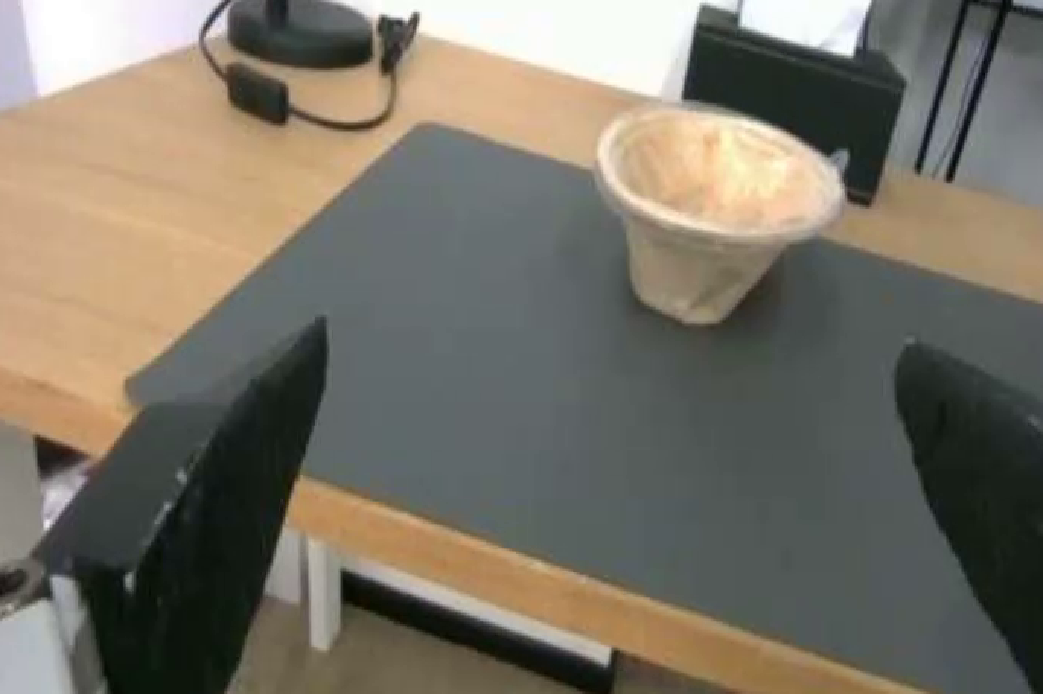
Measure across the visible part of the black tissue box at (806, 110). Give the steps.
Actual span: about 19.5 cm
Edge pixels: (686, 77), (891, 134)
Span in the image = sqrt((891 - 686)^2 + (134 - 77)^2) = 213 px
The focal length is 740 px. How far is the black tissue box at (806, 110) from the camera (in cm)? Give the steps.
Depth = focal length * actual span / span in the image = 740 * 19.5 / 213 = 67.7 cm
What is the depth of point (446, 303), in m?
0.438
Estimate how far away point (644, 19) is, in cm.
85.9
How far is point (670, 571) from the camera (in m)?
0.313
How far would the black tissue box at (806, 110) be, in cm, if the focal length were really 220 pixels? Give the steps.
Depth = focal length * actual span / span in the image = 220 * 19.5 / 213 = 20.1 cm
